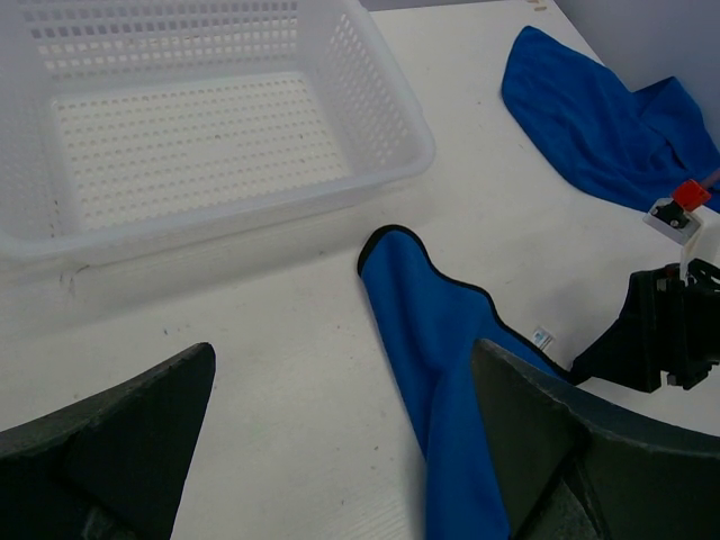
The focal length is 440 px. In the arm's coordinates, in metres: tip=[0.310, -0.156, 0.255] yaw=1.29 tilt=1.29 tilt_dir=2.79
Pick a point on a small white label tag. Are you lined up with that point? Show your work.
Small white label tag: pixel (543, 338)
Spot straight below the gripper: (286, 425)
Offset right in the picture ≈ 0.265 m
Offset up in the picture ≈ 0.094 m
Picture right, in the arm's axes = (cos(yaw), sin(yaw)) = (cos(1.29), sin(1.29)) = (0.277, 0.961)
Picture up, in the arm's axes = (-sin(yaw), cos(yaw)) = (-0.961, 0.277)
Move = offset right × picture right + offset up × picture up = 0.265 × (0.277, 0.961) + 0.094 × (-0.961, 0.277) = (-0.017, 0.281) m
Target = tip + move = (0.310, -0.156) + (-0.017, 0.281) = (0.293, 0.125) m
Length of the move = √((-0.017)² + 0.281²) = 0.282 m
Lined up (within 0.02 m)? 0.282 ≥ 0.02, so no
